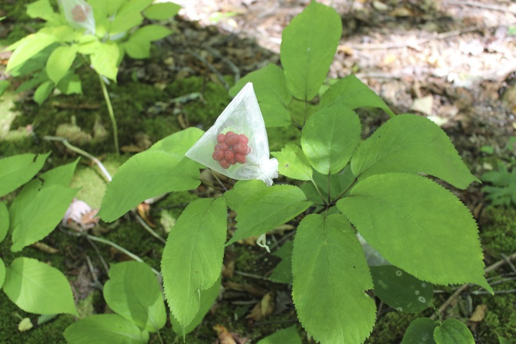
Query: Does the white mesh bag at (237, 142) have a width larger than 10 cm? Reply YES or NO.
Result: NO.
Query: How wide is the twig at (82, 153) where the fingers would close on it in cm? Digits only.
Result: 0.8
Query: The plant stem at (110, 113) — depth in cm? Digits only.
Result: 78.1
